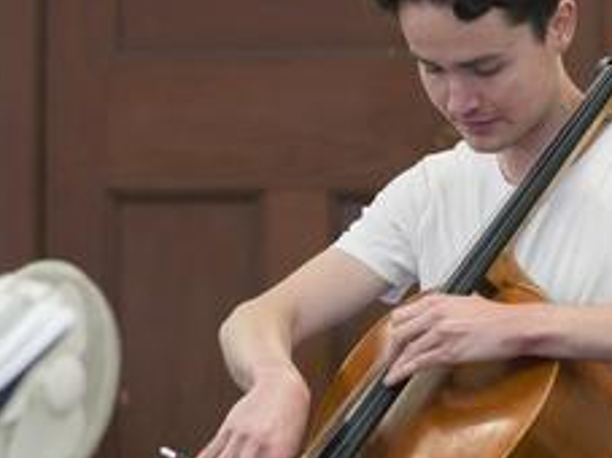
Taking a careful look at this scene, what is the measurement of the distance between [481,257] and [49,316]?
4.64 feet

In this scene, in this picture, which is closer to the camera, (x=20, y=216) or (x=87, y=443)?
(x=87, y=443)

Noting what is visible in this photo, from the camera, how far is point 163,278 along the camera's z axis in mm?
8066

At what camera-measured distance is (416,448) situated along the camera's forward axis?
14.9ft

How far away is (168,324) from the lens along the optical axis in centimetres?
805

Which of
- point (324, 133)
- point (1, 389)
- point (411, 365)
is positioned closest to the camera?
point (1, 389)

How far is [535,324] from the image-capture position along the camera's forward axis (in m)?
4.43

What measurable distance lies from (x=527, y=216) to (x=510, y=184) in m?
0.42

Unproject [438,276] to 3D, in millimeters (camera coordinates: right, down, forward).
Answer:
(148, 53, 5211)

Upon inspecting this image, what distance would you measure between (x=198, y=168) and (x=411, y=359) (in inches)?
141

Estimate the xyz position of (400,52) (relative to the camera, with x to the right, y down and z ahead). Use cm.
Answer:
(16, -30, 795)

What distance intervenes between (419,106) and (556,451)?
3.48 meters

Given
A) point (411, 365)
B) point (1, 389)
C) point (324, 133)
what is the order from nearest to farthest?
point (1, 389), point (411, 365), point (324, 133)

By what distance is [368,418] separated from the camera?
15.0ft

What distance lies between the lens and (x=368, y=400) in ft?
15.1

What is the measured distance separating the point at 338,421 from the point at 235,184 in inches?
134

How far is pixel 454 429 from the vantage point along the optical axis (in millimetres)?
4533

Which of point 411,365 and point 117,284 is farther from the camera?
point 117,284

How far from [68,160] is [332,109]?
49 centimetres

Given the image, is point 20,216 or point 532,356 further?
point 20,216

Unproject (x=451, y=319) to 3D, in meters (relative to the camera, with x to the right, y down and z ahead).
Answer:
(0.14, 0.09, 4.45)

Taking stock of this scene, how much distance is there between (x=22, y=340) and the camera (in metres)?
3.23

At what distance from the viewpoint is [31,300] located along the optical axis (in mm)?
3268
